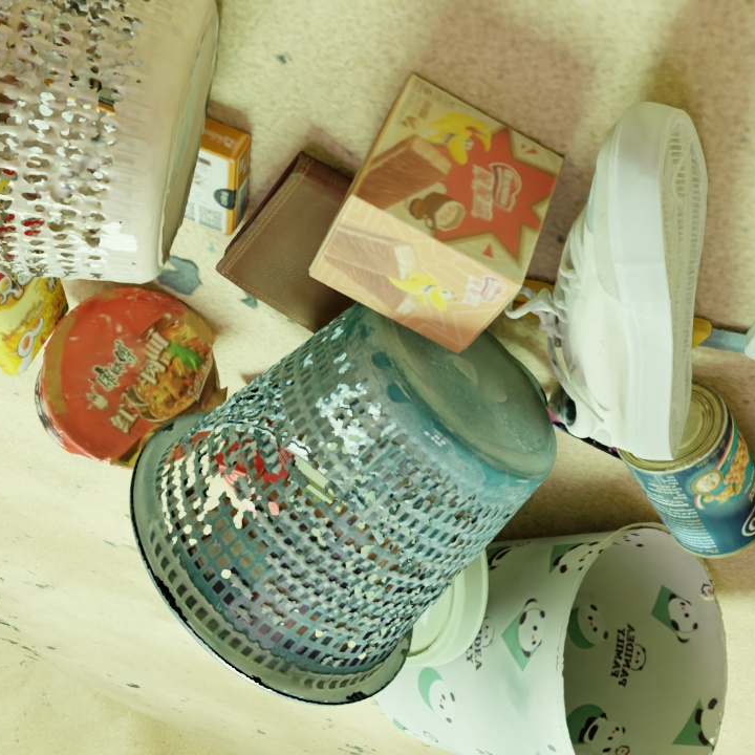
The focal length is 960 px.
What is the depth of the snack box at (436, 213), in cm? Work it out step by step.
Edges: (497, 120), (393, 320)
Physical size ≈ 11.9 cm
Size in the image = √((497 - 393)² + (320 - 120)²) = 225 px
Depth = focal length · physical size / size in the image = 960 · 11.9 / 225 = 50.8 cm
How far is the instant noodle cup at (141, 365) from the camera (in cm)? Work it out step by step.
Edges: (34, 391), (224, 391)
Physical size ≈ 14.9 cm
Size in the image = 224 - 34 = 190 px
Depth = focal length · physical size / size in the image = 960 · 14.9 / 190 = 75.3 cm
